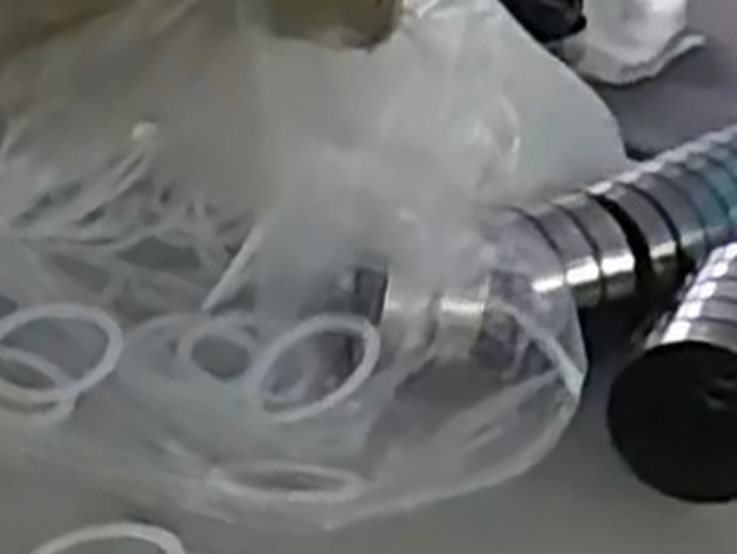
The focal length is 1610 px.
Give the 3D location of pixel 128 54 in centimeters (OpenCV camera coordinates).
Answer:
(-9.5, -8.8, 64.3)

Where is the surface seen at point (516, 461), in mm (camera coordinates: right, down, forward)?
(50, 62, 542)

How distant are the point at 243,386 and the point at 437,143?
0.135 meters

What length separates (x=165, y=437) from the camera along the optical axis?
1.960 ft

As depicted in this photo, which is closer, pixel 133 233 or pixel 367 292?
pixel 367 292

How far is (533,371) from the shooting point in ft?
1.857

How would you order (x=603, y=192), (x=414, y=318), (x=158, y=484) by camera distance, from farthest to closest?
(x=603, y=192) > (x=414, y=318) > (x=158, y=484)

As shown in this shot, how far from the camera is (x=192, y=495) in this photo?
22.58 inches

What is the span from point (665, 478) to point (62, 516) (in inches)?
9.07

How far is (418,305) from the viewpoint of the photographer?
640mm

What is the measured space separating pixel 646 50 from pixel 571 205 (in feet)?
1.208

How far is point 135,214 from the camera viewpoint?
77.4 centimetres

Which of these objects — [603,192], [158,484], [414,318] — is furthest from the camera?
[603,192]

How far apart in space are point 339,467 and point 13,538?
0.122 metres

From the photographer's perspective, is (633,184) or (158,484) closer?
(158,484)

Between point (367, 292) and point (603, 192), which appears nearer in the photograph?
point (367, 292)

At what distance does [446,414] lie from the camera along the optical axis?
0.577 metres

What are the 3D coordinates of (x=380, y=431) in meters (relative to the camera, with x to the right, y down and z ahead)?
(0.004, 0.057, 0.594)

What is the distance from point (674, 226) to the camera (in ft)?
2.338

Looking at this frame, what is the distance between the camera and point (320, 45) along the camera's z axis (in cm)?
61.1

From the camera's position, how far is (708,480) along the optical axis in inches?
24.18

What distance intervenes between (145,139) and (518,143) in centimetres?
16.6

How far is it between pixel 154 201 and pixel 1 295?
116mm
